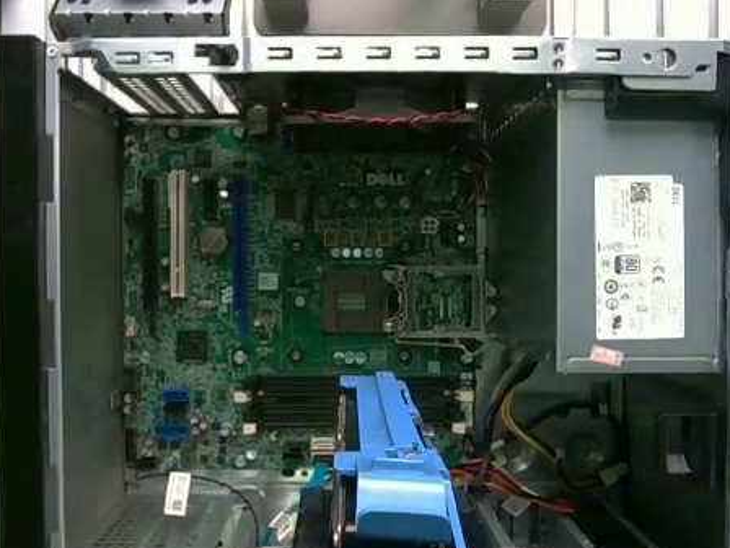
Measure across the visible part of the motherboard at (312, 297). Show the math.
True size: about 24.9 cm
Endpoints: (124, 297), (491, 297)
Size in the image = 491 - 124 = 367 px
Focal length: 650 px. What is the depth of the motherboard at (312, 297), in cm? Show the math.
Depth = focal length * true size / size in the image = 650 * 24.9 / 367 = 44.1 cm
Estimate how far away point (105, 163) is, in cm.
41.6
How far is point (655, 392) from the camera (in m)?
0.414
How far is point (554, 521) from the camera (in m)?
0.414
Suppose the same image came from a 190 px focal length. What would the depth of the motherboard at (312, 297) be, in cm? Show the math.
Depth = focal length * true size / size in the image = 190 * 24.9 / 367 = 12.9 cm
